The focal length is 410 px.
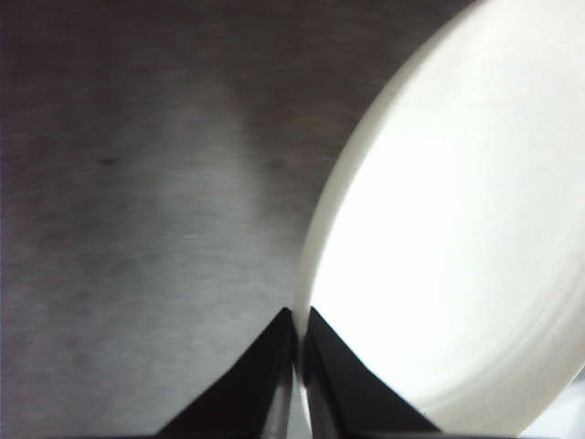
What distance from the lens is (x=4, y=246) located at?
166mm

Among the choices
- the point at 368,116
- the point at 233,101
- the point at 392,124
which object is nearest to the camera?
the point at 368,116

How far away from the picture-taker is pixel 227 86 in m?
0.175

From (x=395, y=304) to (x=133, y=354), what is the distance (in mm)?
134

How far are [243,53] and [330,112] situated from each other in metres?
0.049

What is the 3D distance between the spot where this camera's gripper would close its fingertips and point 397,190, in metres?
0.050

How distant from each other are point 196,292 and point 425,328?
0.109 metres

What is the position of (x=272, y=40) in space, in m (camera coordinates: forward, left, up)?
(0.175, 0.011, 0.075)

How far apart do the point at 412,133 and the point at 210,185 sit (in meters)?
0.098

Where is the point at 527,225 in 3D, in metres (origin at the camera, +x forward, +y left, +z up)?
(0.173, -0.095, -0.002)

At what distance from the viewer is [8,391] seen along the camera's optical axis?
0.189 meters

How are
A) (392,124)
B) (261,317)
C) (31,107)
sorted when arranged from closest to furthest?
(392,124) < (31,107) < (261,317)

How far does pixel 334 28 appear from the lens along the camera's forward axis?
0.183m

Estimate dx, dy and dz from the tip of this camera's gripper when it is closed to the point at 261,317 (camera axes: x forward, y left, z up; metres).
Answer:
(0.105, 0.022, -0.024)

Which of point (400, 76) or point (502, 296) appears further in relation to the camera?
point (502, 296)

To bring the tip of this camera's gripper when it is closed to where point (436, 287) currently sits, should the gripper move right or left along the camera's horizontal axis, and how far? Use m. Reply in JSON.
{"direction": "right", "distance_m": 0.051}

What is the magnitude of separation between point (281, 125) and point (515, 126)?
0.313ft

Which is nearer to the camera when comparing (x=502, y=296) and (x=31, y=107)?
(x=31, y=107)

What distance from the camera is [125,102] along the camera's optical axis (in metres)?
0.163

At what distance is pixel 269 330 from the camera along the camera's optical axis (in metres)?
0.106

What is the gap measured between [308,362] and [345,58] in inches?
5.51

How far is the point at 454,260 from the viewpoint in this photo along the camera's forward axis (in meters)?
0.158

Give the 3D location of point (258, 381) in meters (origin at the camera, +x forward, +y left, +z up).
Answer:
(0.083, 0.008, -0.032)

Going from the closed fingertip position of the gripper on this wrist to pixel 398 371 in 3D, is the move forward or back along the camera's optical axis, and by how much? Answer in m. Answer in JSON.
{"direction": "forward", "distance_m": 0.044}

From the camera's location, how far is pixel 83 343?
7.64 inches

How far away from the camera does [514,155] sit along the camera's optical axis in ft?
0.488

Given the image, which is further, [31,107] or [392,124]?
[31,107]
